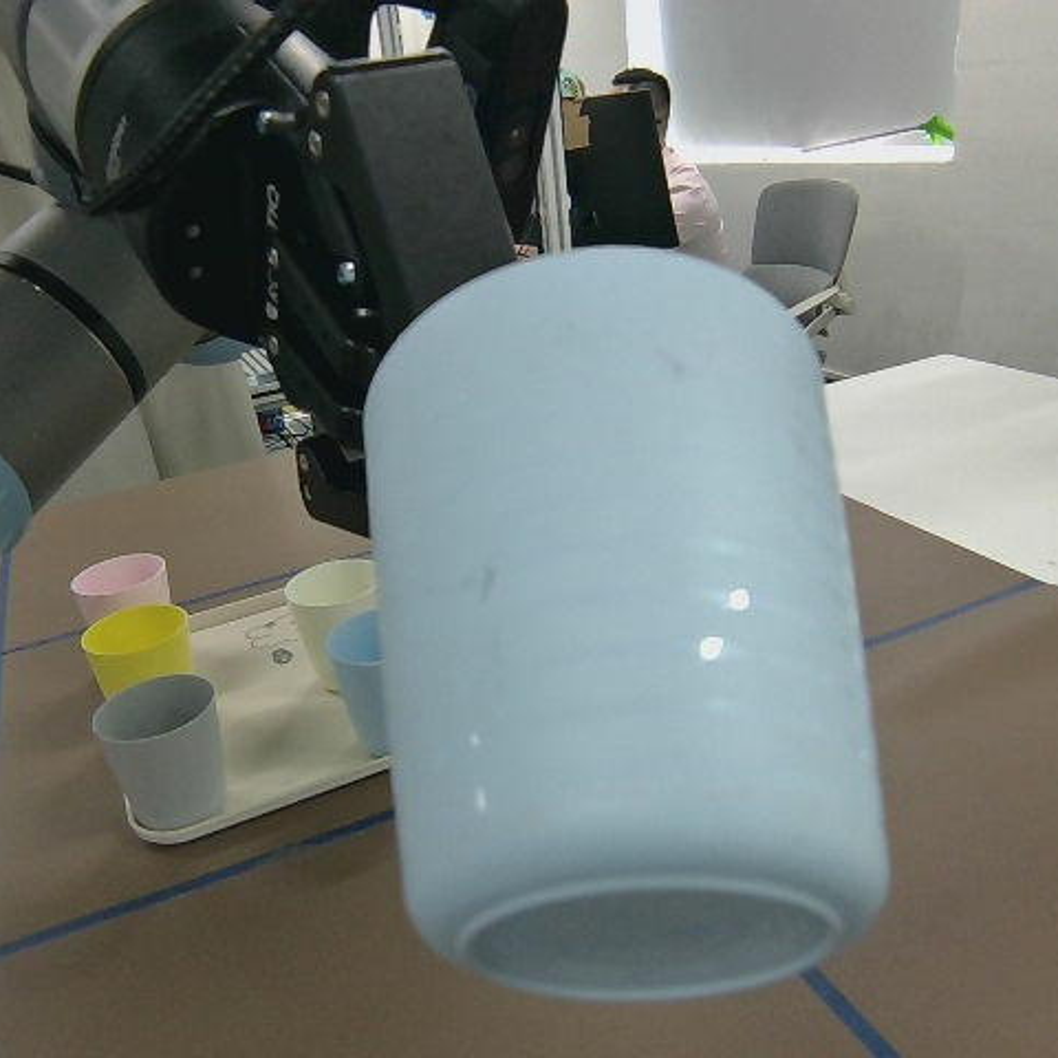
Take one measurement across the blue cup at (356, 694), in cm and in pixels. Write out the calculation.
Actual size ≈ 8.4 cm
Edges: (351, 619), (360, 740)
Apparent size = √((360 − 351)² + (740 − 619)²) = 121 px
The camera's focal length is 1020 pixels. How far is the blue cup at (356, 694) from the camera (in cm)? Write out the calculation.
Distance = focal length × actual size ÷ apparent size = 1020 × 8.4 ÷ 121 = 70.8 cm
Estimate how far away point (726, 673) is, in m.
0.131
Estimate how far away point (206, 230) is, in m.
0.283
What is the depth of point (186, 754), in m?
0.638
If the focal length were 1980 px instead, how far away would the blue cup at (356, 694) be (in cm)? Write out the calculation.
Distance = focal length × actual size ÷ apparent size = 1980 × 8.4 ÷ 121 = 137.5 cm
